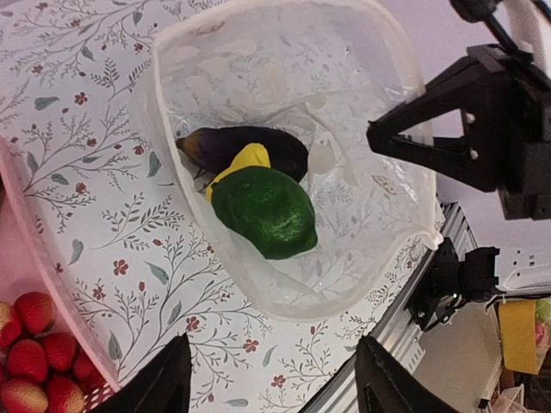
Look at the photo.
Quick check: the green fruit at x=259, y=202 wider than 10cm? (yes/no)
No
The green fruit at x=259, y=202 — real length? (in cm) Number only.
8.1
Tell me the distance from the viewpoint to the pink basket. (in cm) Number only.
21.4
